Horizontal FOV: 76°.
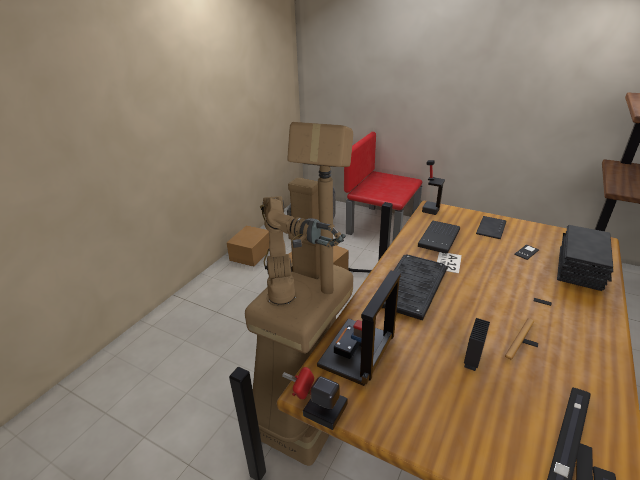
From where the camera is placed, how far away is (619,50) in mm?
2658

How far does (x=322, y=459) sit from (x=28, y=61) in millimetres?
2293

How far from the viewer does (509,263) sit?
2.026m

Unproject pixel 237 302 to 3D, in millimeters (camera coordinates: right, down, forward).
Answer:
(-592, 449, 2963)

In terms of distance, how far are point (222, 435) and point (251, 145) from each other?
88.80 inches

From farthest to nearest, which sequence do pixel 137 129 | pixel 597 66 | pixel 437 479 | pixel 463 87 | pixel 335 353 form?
1. pixel 463 87
2. pixel 597 66
3. pixel 137 129
4. pixel 335 353
5. pixel 437 479

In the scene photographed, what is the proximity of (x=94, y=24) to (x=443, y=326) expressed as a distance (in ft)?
7.322

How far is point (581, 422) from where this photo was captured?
1275 millimetres

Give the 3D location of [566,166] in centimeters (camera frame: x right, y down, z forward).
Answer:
(186.6, -55.6, 312.4)

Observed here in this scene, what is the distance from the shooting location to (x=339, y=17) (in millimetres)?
3406

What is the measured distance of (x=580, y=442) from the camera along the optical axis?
1239mm

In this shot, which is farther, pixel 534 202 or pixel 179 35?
pixel 534 202

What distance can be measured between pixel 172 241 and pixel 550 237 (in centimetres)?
239.3

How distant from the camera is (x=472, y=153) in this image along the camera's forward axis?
341.3cm

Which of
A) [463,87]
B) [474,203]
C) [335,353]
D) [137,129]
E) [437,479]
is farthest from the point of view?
[474,203]

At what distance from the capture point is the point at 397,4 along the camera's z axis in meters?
3.152

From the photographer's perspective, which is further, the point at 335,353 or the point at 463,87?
the point at 463,87

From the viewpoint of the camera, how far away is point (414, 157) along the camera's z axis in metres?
3.672

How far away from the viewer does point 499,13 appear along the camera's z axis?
2.871 m

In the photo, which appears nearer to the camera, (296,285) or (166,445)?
(296,285)

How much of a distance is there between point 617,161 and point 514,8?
49.79 inches

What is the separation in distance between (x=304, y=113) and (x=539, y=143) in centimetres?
207.1

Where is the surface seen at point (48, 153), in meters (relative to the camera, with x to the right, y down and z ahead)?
(-1.347, -0.429, 2.048)
